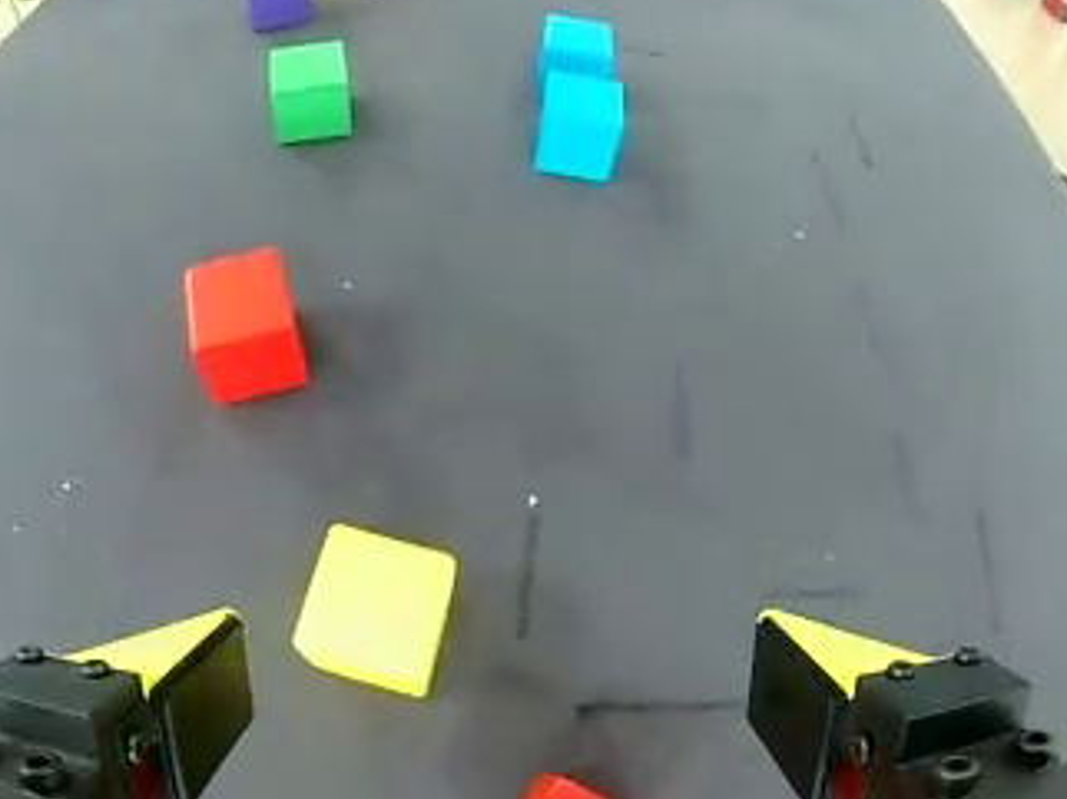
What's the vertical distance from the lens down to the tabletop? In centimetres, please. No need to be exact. 18 cm
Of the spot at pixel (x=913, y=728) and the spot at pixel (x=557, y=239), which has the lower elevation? the spot at pixel (x=557, y=239)
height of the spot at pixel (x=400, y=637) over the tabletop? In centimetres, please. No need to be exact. 3 cm
